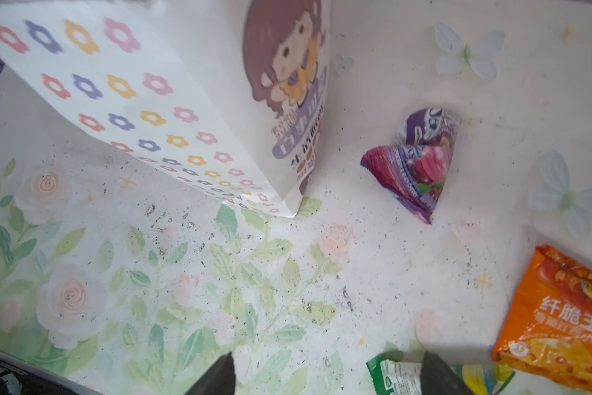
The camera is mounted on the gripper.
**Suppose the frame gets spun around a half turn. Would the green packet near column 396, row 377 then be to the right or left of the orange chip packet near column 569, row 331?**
right

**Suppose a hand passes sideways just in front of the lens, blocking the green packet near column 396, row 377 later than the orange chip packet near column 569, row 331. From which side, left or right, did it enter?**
right

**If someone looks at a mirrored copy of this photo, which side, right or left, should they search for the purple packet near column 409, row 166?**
left

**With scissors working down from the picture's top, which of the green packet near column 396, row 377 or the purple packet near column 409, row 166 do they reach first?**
the purple packet

